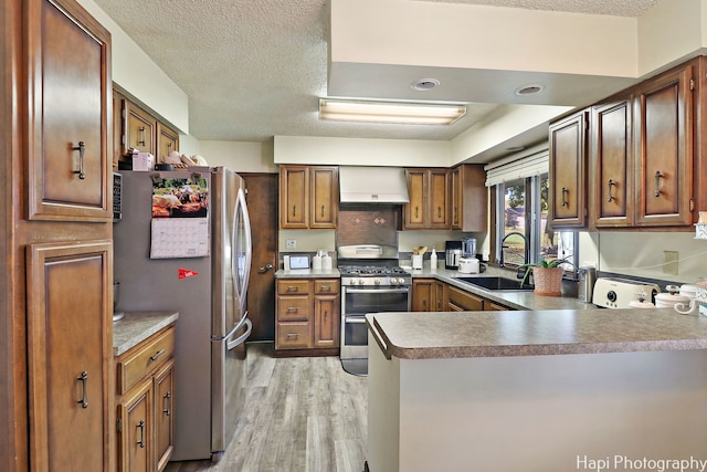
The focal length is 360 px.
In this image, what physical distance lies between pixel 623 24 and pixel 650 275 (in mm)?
1313

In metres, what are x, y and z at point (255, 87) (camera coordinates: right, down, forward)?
(-0.72, -1.08, 2.66)

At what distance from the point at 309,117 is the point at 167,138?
4.05 feet

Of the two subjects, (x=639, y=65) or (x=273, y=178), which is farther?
(x=273, y=178)

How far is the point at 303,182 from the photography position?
406cm

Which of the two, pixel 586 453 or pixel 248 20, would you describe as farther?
pixel 248 20

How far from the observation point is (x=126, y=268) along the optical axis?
6.53ft

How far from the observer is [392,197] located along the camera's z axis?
4074 mm

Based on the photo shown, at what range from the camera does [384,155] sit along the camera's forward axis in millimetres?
4117

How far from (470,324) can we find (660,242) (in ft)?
4.57

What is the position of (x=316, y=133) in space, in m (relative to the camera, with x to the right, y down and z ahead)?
(-0.39, -1.09, 3.86)

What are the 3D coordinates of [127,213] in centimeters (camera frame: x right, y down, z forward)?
(-123, -12, 198)

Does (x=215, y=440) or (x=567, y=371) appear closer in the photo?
(x=567, y=371)

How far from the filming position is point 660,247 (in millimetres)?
1994

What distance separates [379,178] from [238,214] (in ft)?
7.08

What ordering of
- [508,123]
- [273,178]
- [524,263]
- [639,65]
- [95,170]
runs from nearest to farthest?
1. [95,170]
2. [639,65]
3. [508,123]
4. [524,263]
5. [273,178]

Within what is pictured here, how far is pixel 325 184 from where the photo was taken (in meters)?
4.10

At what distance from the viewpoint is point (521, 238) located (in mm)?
3535

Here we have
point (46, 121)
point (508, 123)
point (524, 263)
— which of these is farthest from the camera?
point (524, 263)

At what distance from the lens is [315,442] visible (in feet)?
7.47

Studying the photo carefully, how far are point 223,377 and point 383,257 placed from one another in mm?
2652

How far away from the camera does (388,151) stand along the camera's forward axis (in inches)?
163

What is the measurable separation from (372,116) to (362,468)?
246 cm
